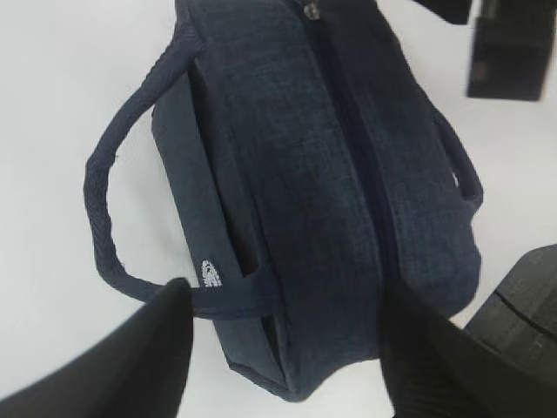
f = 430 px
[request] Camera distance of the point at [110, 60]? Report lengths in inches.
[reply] 13.6 inches
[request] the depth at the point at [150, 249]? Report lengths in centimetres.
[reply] 33.3 centimetres
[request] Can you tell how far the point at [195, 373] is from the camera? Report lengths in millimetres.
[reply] 321 millimetres
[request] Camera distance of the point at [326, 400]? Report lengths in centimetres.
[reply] 33.4 centimetres
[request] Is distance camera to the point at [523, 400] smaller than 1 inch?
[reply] no
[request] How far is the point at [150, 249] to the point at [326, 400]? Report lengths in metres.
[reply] 0.181 metres
